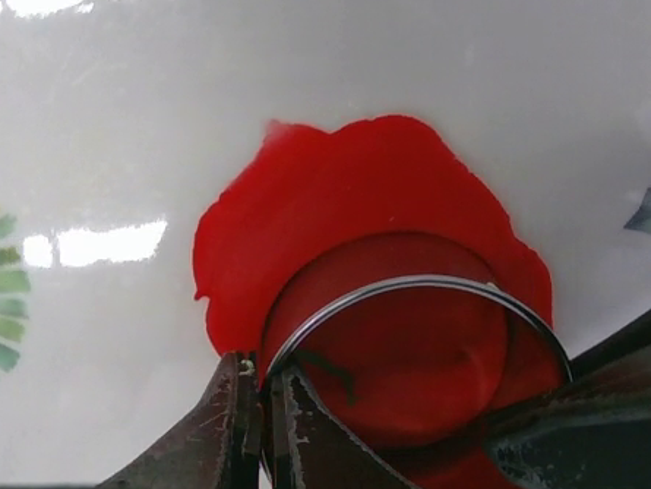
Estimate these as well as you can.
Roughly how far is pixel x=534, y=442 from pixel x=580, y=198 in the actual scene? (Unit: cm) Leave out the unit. 6.3
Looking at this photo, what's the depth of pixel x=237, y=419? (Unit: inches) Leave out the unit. 3.8
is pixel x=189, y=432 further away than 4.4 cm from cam Yes.
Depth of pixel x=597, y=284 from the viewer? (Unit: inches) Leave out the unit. 6.6
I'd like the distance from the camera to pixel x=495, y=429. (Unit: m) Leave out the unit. 0.146
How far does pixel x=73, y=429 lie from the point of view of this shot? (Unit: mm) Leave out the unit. 170
